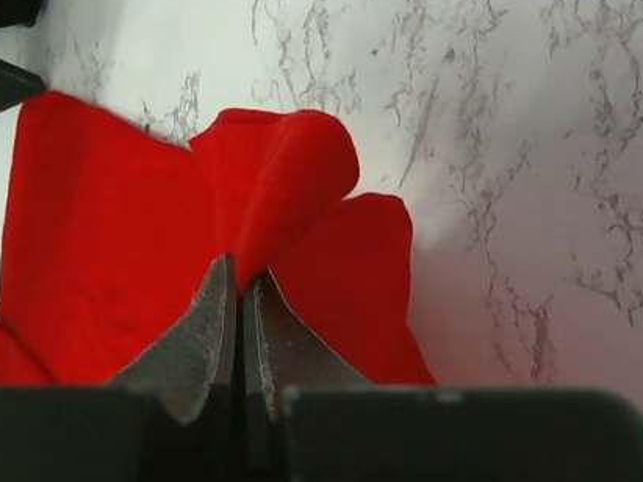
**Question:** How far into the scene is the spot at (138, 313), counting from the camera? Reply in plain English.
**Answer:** Around 387mm.

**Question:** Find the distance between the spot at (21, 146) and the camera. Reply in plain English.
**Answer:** Looks like 468mm.

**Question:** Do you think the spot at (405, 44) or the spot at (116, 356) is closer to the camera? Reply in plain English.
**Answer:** The spot at (405, 44), it seems.

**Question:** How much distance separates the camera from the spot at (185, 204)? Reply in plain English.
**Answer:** 355mm or so.

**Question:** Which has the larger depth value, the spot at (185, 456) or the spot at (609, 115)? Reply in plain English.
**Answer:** The spot at (609, 115) is the more distant one.

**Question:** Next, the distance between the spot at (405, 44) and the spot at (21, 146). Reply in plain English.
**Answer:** Best guess: 342mm.

